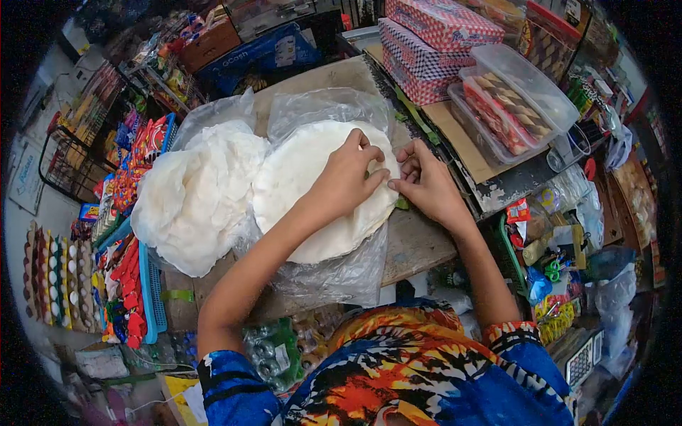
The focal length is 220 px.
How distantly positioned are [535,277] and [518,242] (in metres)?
0.126

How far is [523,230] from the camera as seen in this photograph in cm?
46.9

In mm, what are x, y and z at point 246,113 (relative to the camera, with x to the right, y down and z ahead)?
(-205, -225, 410)

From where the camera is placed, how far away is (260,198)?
344 millimetres

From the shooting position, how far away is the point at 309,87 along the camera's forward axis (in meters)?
0.421

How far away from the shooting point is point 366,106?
35.1 cm

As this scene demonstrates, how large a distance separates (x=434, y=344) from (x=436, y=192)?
18.6 cm

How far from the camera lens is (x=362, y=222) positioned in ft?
0.958

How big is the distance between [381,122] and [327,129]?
0.314 feet

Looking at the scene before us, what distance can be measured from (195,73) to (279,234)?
1.719 m

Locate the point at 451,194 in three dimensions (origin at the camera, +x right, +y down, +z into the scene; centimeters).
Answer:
(13.8, -2.7, 24.8)

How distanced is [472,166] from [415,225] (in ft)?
0.457

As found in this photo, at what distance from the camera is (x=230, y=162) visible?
1.145ft

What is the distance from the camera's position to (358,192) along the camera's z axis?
0.259 metres

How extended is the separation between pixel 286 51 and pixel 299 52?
0.403 feet

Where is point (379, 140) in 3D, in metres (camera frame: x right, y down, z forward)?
(0.061, -0.118, 0.323)

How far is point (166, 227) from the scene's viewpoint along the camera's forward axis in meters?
0.306

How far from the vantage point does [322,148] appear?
1.168ft
